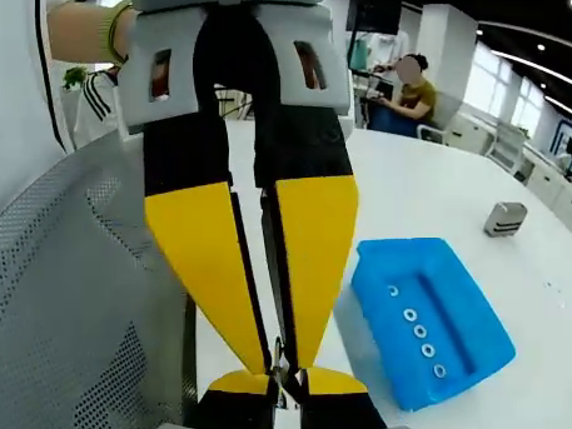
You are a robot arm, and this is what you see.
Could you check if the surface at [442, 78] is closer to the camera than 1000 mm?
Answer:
no
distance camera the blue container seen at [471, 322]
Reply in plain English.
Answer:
The depth is 206 mm.
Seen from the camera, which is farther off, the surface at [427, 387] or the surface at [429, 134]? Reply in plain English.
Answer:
The surface at [429, 134] is deeper.
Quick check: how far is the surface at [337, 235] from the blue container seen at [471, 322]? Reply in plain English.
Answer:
About 243 mm.
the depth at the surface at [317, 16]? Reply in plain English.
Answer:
The surface at [317, 16] sits about 78 mm away.
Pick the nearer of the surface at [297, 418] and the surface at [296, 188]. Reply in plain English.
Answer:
The surface at [296, 188] is closer.
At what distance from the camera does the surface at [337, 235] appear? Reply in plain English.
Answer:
About 73 mm.
